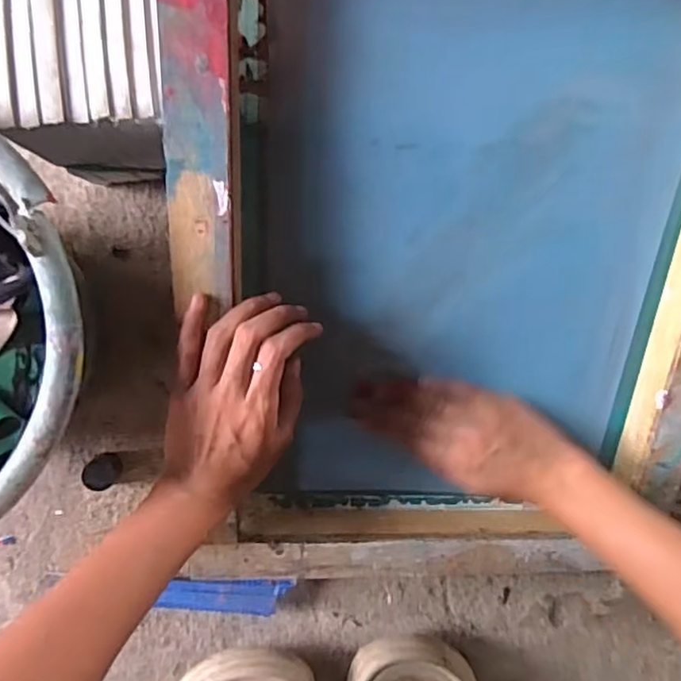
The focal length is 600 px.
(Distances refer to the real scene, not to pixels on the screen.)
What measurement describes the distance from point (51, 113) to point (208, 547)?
30.0 centimetres

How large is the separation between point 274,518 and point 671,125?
38.9cm

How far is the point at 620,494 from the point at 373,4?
0.34 metres

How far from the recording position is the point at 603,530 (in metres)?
0.38

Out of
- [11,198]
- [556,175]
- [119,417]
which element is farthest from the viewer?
[119,417]

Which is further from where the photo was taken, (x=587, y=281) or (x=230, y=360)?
(x=587, y=281)

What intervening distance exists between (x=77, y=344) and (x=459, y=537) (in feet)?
1.00

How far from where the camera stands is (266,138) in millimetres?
360

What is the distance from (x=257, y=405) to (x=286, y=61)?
20.0cm

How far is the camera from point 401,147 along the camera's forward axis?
0.37m

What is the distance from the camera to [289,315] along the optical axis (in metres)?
0.37

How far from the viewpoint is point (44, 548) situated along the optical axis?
0.48 m

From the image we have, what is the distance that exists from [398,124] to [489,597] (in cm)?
39.0

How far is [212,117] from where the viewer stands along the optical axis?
32.1 centimetres

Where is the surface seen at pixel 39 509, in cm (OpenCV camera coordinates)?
(-22.6, 12.8, 47.8)

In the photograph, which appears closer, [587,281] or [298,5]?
[298,5]

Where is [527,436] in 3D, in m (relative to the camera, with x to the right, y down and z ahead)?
(0.138, 0.069, 0.425)

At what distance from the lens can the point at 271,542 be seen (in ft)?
1.46

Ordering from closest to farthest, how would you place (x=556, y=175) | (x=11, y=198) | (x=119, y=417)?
(x=11, y=198), (x=556, y=175), (x=119, y=417)

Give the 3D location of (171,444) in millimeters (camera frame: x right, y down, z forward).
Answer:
(-104, 65, 388)

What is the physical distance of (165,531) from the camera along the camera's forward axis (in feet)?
1.14

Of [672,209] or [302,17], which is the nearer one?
[302,17]

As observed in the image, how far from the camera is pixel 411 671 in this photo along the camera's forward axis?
1.529 feet
